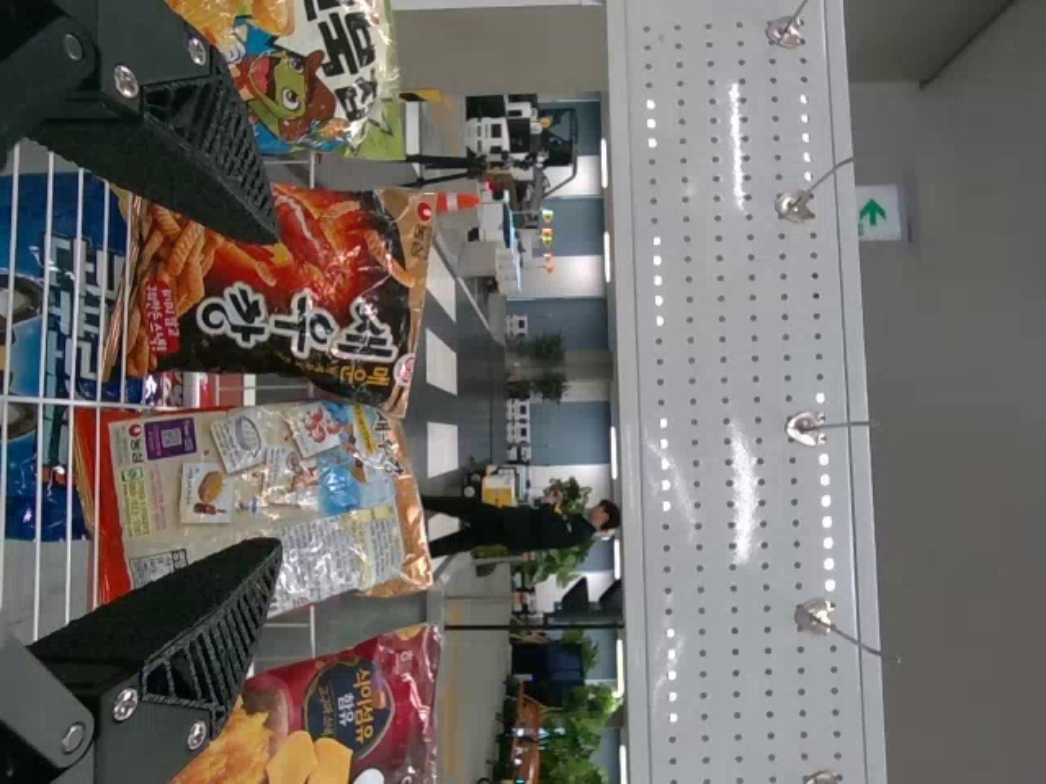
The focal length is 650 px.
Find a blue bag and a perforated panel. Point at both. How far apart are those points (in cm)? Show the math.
Blue bag: pixel (38, 245), depth ≈ 45.1 cm
Perforated panel: pixel (703, 410), depth ≈ 49.0 cm
Difference in the image plane ≈ 49.4 cm
Depth difference = 49.0 - 45.1 = 3.9 cm
Total distance = √(difference in the image plane² + depth difference²) = √(49.4² + 3.9²) = 49.6 cm
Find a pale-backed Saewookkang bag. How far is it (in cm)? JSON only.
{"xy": [245, 484], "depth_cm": 43.2}
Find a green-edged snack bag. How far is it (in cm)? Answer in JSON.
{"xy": [337, 82], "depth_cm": 48.3}
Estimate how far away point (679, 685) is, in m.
0.480
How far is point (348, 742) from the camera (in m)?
0.458
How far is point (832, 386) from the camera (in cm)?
49.1
